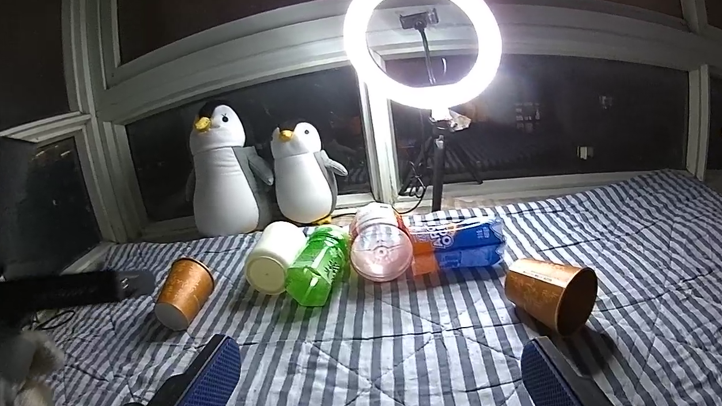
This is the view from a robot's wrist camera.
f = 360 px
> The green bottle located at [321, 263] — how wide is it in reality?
Best guess: 6.3 centimeters.
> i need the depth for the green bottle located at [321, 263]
It's roughly 44.2 centimeters from the lens.
